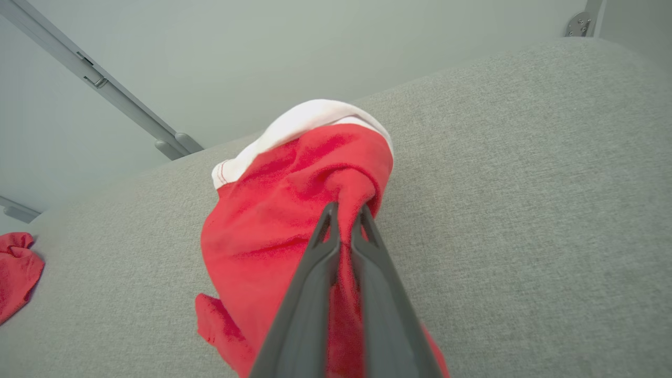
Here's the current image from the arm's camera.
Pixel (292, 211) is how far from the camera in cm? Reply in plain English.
Around 13.3 cm.
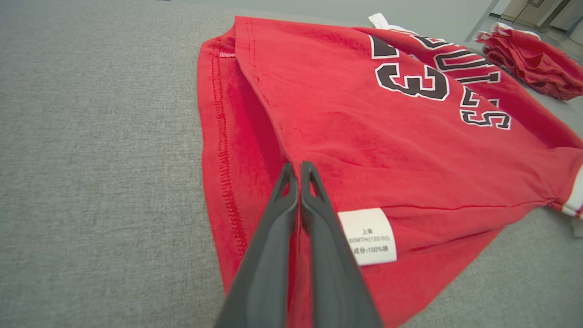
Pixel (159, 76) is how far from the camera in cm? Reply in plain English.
Around 16.7 cm.
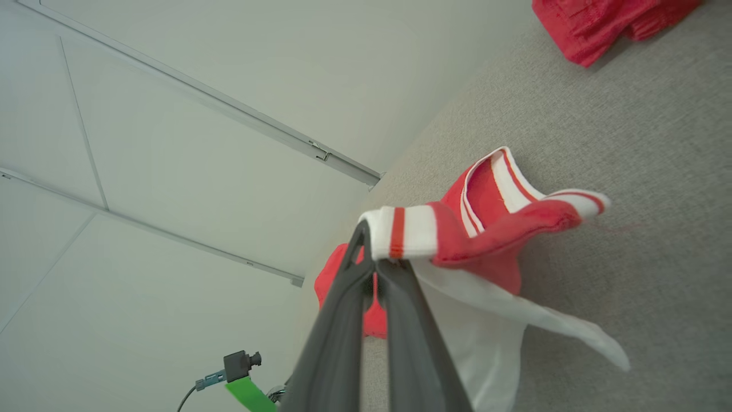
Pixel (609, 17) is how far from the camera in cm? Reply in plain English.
Around 17.6 cm.
